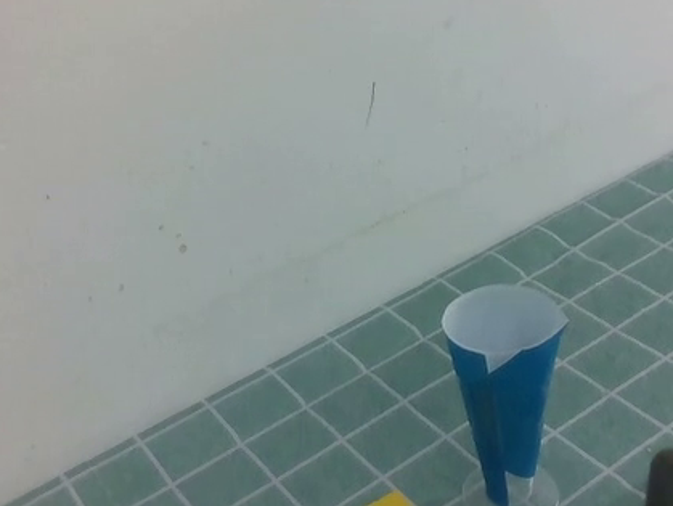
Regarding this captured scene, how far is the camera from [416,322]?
0.709 metres

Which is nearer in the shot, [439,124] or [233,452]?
[233,452]

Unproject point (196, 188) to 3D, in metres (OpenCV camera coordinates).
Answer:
(-0.085, -0.039, 0.599)

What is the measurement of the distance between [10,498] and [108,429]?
0.232 ft

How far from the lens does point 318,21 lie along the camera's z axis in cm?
60.2

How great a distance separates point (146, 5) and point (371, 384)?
28.4 centimetres

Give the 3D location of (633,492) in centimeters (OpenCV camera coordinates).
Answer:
(16.7, 13.5, 54.6)

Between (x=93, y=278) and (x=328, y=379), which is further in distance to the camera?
(x=328, y=379)

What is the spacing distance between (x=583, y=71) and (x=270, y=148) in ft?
0.942

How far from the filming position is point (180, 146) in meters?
0.580

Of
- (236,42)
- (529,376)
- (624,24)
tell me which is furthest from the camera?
(624,24)

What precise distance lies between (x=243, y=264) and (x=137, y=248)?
7.9 centimetres

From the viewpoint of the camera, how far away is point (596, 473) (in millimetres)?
562

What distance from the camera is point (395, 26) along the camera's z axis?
63.8 centimetres

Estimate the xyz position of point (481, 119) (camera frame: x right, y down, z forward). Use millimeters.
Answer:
(106, -98, 720)

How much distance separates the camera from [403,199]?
2.317 ft

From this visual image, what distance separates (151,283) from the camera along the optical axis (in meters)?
0.609

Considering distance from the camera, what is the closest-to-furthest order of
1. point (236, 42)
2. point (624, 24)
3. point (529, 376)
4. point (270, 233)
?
point (529, 376), point (236, 42), point (270, 233), point (624, 24)

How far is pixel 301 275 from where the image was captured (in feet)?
2.223

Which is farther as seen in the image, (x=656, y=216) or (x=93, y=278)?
(x=656, y=216)

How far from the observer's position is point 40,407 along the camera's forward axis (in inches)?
23.52

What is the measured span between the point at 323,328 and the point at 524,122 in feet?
0.726

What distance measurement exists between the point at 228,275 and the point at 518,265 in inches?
9.46
